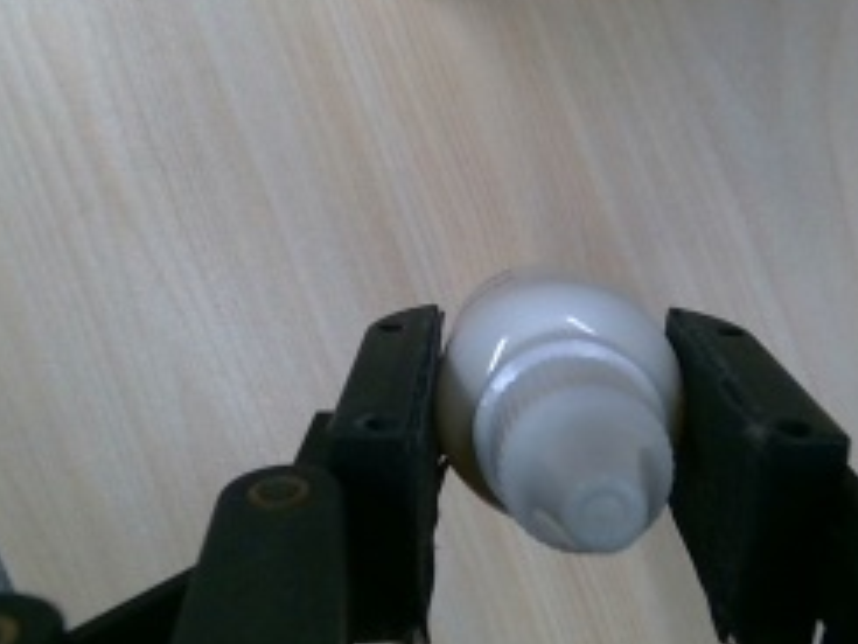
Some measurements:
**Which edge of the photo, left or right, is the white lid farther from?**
left

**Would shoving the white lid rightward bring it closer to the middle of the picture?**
no

